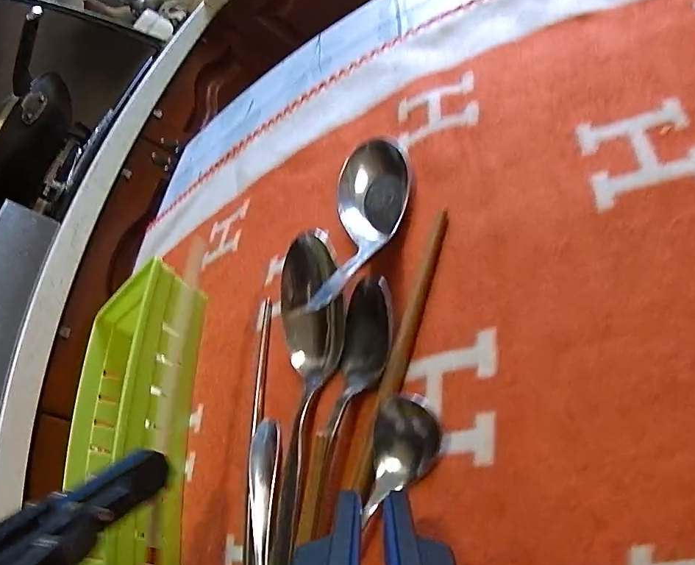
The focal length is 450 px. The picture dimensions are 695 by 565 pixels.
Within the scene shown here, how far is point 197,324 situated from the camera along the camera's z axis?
281 millimetres

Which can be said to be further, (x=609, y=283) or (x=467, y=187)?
(x=467, y=187)

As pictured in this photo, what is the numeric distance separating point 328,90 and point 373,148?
0.129 meters

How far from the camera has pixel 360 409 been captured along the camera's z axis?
0.527 feet

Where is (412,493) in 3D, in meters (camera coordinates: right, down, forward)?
(0.021, 0.067, 0.132)

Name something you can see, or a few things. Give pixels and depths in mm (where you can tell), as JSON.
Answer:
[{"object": "small spoon", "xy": [405, 439], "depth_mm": 136}, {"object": "brown chopstick", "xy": [420, 299], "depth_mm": 166}, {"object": "tray", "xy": [126, 358]}]

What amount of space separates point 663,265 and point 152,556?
26.1 cm

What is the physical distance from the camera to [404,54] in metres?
0.269

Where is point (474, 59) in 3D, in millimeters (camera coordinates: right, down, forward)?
(65, -125, 218)

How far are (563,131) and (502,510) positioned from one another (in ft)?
0.466

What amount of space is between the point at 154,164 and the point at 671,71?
0.623 metres

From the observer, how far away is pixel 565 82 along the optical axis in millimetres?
169

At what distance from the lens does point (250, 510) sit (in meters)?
0.173

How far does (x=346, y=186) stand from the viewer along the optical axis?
0.717 feet

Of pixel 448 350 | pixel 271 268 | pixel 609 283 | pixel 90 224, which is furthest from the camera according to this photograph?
pixel 90 224

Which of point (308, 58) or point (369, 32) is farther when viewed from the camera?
point (308, 58)

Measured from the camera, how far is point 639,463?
92mm

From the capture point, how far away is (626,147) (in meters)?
0.136
